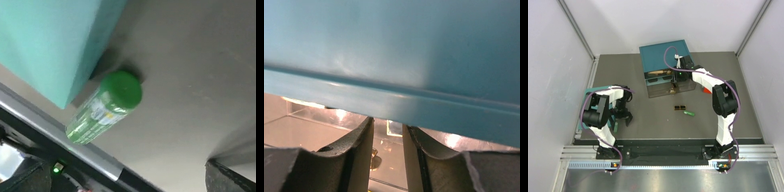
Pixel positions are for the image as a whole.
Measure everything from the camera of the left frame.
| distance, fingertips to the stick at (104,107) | 2 inches |
